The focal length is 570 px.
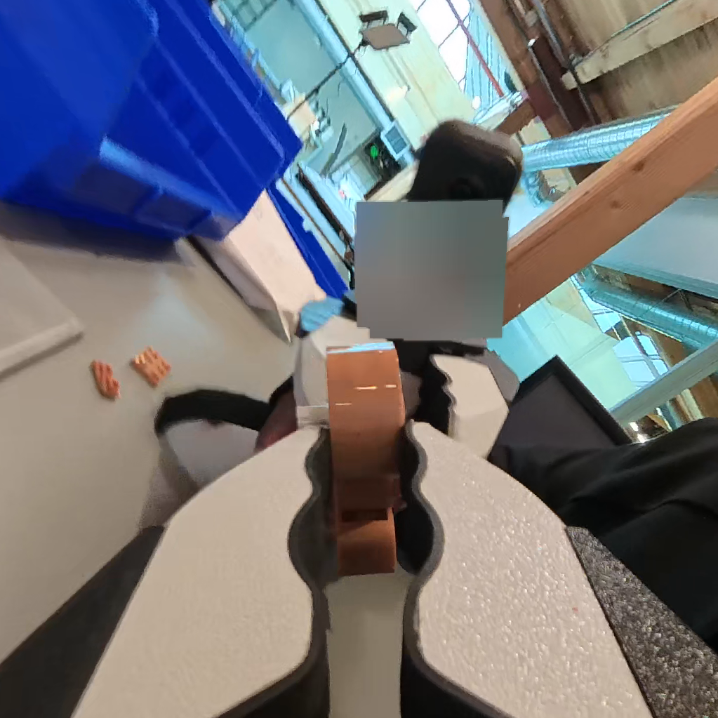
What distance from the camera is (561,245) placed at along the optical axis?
1.790 m

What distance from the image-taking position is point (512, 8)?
563.6 centimetres

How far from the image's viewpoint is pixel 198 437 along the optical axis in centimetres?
27.7

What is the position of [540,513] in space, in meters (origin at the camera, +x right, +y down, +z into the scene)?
(0.031, 0.028, 0.094)

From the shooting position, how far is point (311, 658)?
65 mm

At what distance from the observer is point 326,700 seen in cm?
7.0

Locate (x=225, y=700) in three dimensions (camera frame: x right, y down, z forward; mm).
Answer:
(-16, 40, 59)

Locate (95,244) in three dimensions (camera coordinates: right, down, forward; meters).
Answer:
(-0.144, -0.056, 0.333)

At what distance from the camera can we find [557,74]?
5582mm

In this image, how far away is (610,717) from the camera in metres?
0.057

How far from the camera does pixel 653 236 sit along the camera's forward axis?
445.7 centimetres

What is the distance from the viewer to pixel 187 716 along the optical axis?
0.189ft
